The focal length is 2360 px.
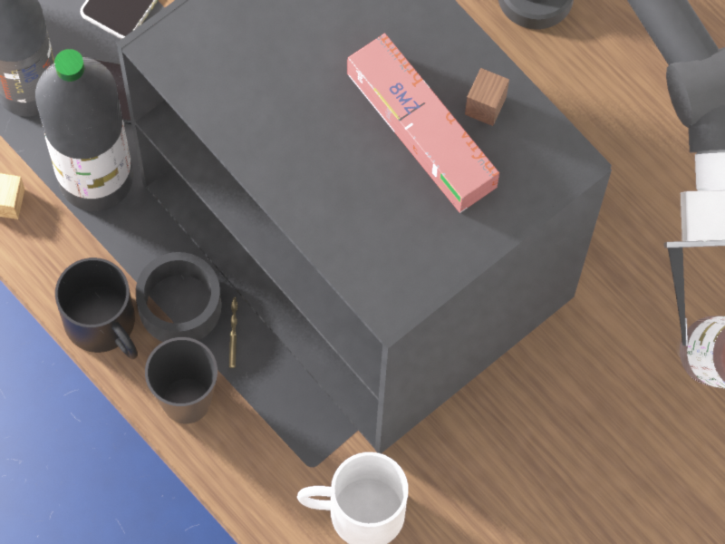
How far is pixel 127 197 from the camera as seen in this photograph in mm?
2758

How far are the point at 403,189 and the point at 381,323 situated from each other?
0.143 metres

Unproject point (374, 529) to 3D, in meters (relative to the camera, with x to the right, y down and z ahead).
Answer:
(0.013, 0.277, 2.539)

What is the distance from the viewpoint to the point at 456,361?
2.556 m

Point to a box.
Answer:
(422, 122)

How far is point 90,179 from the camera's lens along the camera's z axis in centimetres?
266.2

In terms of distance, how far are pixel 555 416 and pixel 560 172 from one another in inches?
15.89

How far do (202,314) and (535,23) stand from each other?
0.543 metres

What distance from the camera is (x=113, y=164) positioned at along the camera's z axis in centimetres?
265.4

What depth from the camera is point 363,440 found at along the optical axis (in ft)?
8.730

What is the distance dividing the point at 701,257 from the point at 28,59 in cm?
80.6

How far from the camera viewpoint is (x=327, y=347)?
2690 millimetres

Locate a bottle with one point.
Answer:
(84,131)

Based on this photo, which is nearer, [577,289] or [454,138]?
[454,138]

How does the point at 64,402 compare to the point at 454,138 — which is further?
the point at 64,402

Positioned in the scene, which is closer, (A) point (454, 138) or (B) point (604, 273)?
(A) point (454, 138)

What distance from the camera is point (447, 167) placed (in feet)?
7.632

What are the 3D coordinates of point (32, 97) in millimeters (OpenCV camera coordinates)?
(-384, -203, 2746)

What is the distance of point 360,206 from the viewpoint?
7.719 ft
